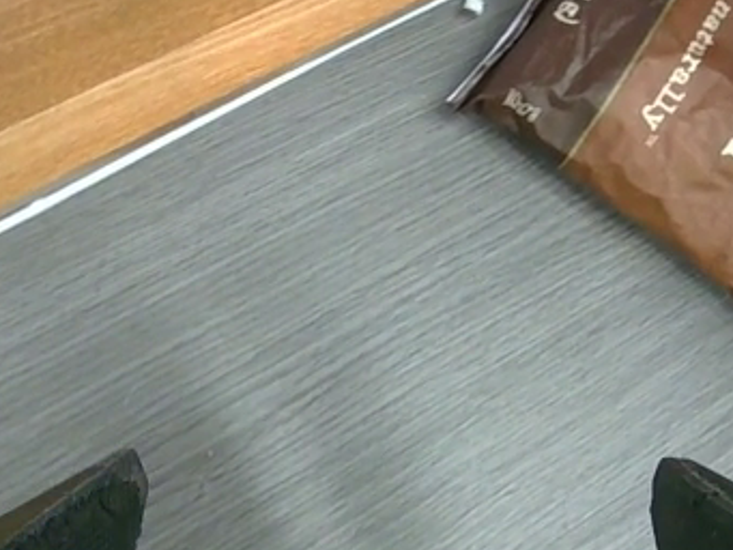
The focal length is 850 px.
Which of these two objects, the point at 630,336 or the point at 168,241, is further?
the point at 630,336

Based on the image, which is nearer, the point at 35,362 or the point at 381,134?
the point at 35,362

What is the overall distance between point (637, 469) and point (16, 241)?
224 millimetres

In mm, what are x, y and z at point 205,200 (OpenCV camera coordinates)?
(-53, -24, 287)

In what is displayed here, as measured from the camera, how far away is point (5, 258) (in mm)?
271

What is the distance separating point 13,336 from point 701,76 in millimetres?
240

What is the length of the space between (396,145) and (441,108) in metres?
0.023

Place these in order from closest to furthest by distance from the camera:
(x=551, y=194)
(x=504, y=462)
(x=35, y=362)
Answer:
(x=35, y=362), (x=504, y=462), (x=551, y=194)

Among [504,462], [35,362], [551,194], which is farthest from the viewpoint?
[551,194]

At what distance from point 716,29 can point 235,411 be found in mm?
208

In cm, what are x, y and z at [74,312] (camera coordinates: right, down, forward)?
(-9.1, 1.2, 27.1)

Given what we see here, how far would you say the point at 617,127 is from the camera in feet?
0.957

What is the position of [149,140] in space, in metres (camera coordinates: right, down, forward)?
(-0.069, -0.042, 0.281)

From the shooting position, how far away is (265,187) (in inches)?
11.50

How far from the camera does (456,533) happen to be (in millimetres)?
279

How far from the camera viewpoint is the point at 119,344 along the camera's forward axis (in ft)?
0.890

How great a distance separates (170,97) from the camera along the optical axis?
0.922 ft

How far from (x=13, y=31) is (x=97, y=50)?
0.025 metres

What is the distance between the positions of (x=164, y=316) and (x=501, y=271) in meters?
0.117

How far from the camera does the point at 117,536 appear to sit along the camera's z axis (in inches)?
5.26

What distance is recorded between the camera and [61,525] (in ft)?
0.370

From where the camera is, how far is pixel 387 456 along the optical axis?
280 millimetres

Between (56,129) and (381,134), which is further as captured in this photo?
(381,134)
